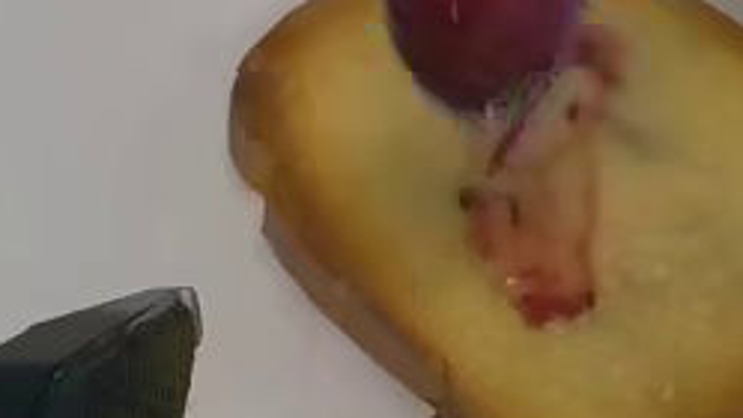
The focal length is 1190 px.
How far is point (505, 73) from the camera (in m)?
0.160
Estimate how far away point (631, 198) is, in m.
0.214
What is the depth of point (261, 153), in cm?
22.5
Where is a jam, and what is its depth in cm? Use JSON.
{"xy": [529, 192], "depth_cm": 21.4}
